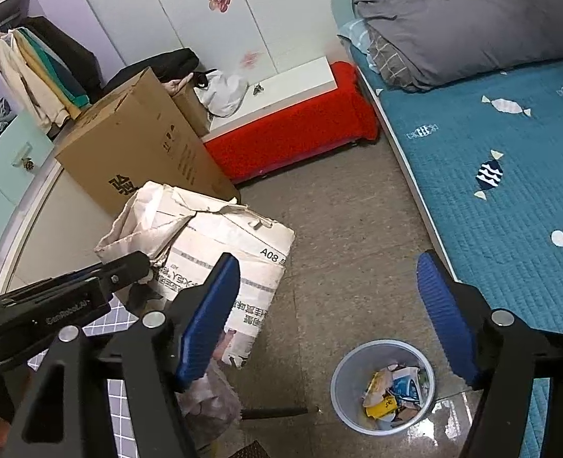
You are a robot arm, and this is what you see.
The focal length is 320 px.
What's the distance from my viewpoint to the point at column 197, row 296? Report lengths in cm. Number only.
10.0
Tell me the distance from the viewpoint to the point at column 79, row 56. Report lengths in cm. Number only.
116.9
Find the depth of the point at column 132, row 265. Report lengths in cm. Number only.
19.6
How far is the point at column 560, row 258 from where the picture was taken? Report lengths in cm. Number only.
45.2
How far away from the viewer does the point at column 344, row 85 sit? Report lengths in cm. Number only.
126.3
